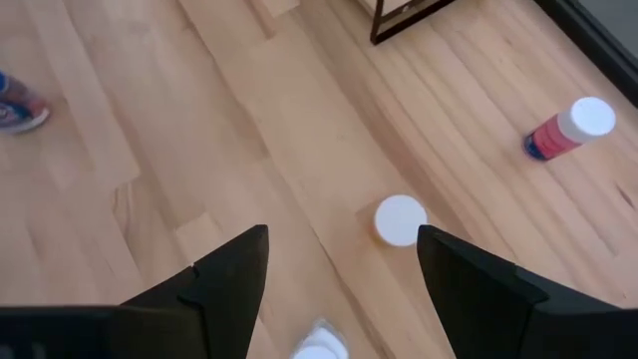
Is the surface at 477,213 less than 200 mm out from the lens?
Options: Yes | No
No
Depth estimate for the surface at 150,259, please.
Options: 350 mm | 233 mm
350 mm
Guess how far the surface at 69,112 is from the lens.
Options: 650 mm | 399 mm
399 mm
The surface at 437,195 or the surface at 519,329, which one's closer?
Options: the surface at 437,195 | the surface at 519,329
the surface at 519,329
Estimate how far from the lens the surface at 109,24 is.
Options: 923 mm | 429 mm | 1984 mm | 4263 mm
429 mm
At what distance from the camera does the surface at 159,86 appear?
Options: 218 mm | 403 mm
403 mm
